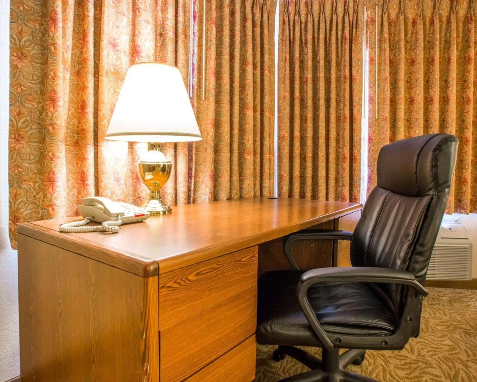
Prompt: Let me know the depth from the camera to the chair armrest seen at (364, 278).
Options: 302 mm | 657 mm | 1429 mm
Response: 1429 mm

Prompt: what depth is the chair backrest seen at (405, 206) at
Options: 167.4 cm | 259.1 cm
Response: 167.4 cm

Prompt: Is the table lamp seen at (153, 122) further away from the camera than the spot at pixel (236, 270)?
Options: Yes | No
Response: Yes

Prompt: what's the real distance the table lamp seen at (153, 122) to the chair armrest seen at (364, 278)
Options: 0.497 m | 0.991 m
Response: 0.991 m

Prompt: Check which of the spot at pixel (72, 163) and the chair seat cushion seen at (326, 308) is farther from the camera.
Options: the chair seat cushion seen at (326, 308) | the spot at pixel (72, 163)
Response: the spot at pixel (72, 163)

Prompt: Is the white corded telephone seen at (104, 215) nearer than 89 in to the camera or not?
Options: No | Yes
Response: Yes

